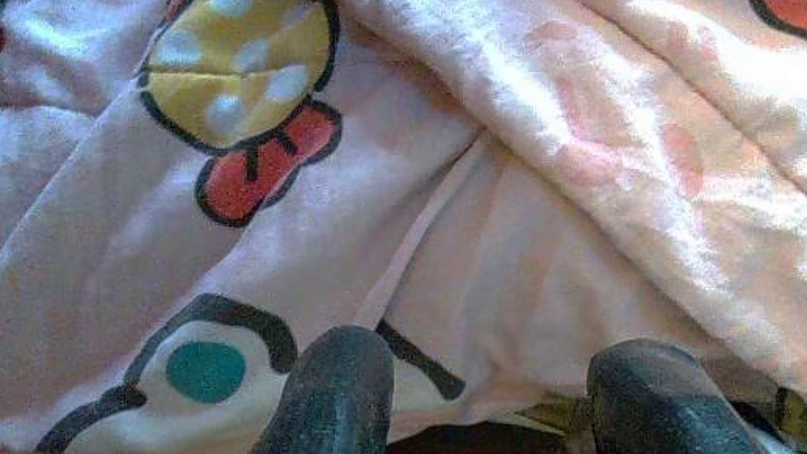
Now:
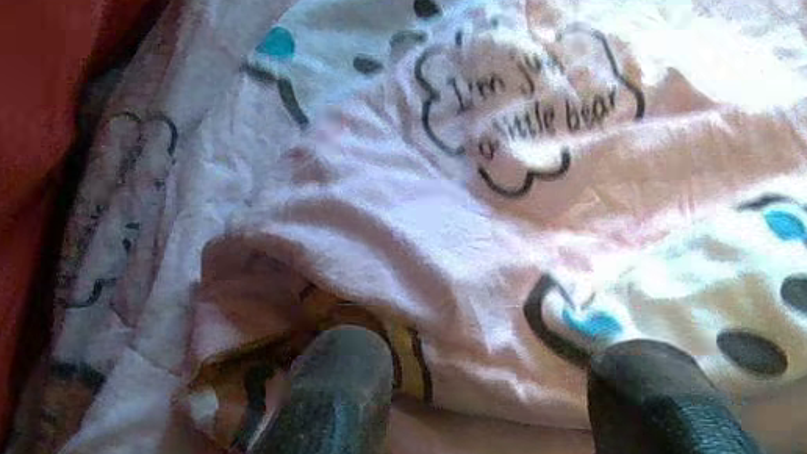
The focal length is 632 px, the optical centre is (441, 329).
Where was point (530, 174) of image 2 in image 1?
out of view
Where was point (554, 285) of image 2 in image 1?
out of view
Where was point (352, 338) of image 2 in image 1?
on the gripper
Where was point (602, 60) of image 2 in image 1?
out of view
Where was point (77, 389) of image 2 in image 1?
out of view
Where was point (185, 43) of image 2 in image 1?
out of view
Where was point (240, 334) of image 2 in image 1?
out of view
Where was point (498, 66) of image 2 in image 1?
out of view
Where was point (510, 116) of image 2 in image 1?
out of view
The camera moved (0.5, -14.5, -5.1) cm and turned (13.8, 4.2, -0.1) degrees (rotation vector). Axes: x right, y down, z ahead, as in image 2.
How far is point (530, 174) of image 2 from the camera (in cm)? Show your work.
Same point in image 1: out of view, so can't triangulate
Depth by eye ≈ 34.4 cm
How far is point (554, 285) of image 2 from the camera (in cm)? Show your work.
Same point in image 1: out of view, so can't triangulate
Depth by eye ≈ 26.6 cm
